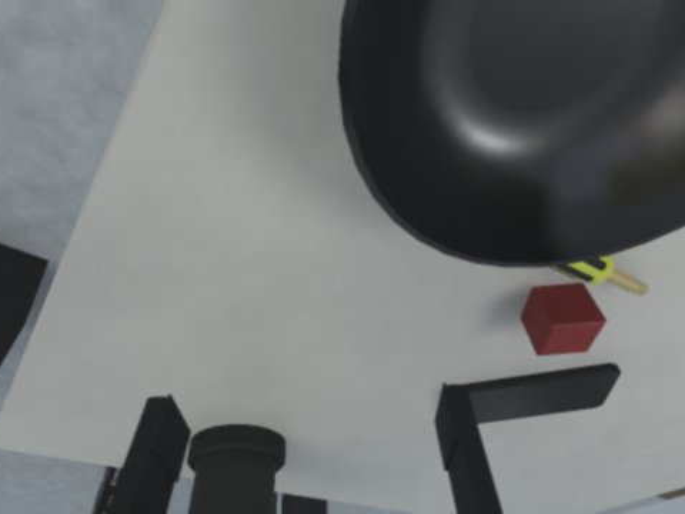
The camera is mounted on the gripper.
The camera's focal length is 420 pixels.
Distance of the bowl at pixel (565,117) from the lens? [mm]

174 mm

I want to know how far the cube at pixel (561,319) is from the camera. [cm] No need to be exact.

24 cm

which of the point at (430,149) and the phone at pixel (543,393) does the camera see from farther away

The phone at pixel (543,393)

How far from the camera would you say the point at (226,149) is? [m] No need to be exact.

0.18 m

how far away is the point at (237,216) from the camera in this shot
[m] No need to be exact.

0.21 m

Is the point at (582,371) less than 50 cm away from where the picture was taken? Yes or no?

Yes

